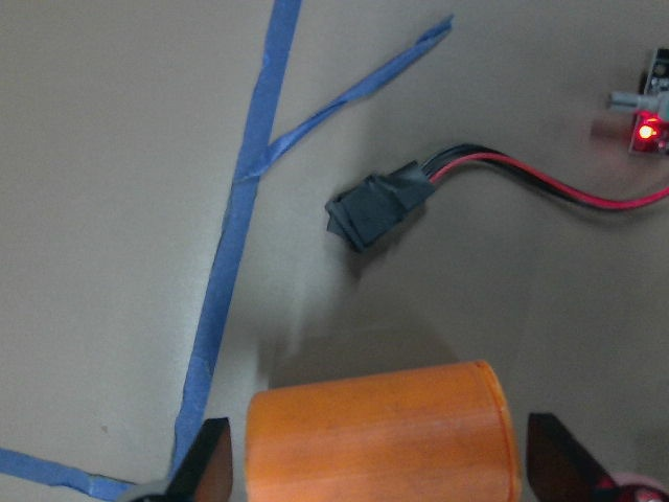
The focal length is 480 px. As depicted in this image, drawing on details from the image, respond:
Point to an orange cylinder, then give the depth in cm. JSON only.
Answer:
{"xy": [382, 429], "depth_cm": 14.5}

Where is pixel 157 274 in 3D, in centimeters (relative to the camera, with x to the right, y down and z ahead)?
(-6.8, 0.8, 18.4)

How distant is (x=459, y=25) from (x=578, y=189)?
75mm

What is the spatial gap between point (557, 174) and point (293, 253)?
0.103 meters

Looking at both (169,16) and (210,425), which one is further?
(169,16)

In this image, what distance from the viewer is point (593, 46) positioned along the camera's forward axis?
177mm

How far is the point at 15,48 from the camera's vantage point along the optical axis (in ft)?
0.592

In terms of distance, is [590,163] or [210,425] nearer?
[210,425]

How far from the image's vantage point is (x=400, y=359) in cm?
18.4

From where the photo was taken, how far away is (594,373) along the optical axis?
18.4 cm

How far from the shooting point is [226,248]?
0.183 m

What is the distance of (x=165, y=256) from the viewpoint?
18.4 centimetres

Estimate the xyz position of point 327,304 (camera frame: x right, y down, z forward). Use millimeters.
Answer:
(-4, 20, 184)

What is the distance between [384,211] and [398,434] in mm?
72

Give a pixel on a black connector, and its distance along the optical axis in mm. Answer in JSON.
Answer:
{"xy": [376, 209], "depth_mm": 166}

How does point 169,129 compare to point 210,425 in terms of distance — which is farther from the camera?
point 169,129

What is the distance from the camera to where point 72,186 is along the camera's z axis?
0.183 m

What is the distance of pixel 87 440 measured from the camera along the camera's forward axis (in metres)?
0.188

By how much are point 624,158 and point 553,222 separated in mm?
35
